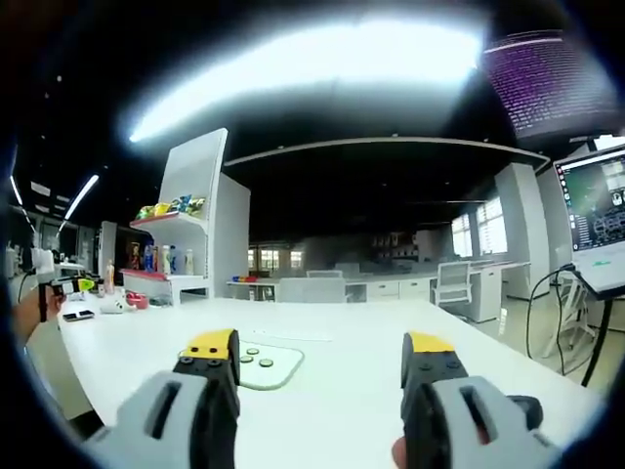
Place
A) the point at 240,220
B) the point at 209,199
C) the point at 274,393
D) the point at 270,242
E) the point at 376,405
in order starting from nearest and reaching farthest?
the point at 376,405 → the point at 274,393 → the point at 209,199 → the point at 240,220 → the point at 270,242

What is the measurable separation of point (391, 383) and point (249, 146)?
11.049 feet

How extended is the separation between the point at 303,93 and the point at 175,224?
1.984 metres

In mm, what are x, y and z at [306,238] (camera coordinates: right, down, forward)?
(-371, 72, 4460)

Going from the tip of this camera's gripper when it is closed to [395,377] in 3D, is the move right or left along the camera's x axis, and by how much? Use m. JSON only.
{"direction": "right", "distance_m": 0.125}

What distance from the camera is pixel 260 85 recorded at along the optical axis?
1.770 metres

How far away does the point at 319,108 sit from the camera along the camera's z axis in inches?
89.38

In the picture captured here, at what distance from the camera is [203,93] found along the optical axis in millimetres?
1538

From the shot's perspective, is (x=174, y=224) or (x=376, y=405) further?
(x=174, y=224)

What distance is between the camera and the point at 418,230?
4213 millimetres

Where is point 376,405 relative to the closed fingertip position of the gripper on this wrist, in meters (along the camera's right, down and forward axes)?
(0.071, 0.206, 0.103)

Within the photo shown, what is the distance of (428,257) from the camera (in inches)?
160.71

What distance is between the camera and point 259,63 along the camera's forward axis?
4.426 ft

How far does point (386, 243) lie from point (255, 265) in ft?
9.520

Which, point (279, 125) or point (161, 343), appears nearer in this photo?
point (161, 343)

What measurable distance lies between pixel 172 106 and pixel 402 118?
2.951 metres

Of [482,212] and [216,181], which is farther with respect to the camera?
[482,212]

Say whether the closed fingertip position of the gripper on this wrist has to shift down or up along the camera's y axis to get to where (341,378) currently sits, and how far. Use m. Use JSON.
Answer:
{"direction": "down", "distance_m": 0.223}

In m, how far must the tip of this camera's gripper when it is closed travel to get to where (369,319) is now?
0.723

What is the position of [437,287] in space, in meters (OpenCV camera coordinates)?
(1.378, 0.633, 2.176)

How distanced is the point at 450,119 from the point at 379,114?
1075 mm

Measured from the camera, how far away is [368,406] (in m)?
0.228

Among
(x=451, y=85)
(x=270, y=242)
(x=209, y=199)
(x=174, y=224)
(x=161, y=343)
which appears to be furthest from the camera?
(x=270, y=242)

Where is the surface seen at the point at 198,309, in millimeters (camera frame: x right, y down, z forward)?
(-639, 378, 869)

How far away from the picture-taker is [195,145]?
1.424 m

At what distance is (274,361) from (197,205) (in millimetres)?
1230

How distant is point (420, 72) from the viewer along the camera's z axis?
1.559 meters
